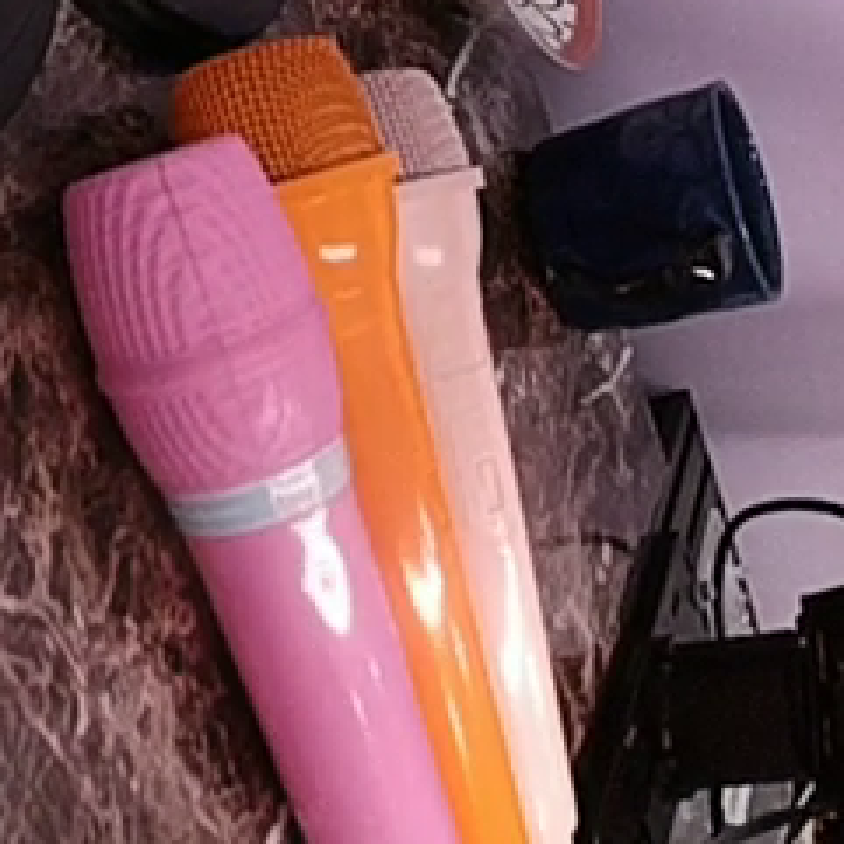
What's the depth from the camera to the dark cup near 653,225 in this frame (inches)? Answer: ~17 in
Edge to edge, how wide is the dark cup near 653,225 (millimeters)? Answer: ~81 mm
